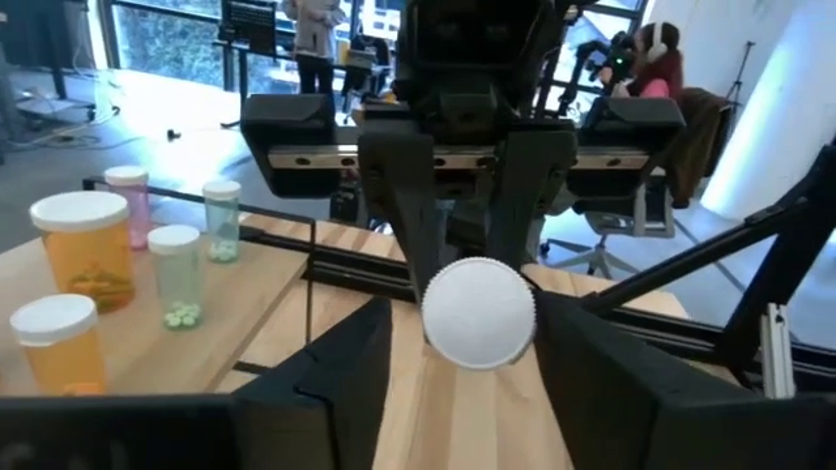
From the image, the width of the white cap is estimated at 2.7 cm.
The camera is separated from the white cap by 10.2 cm.
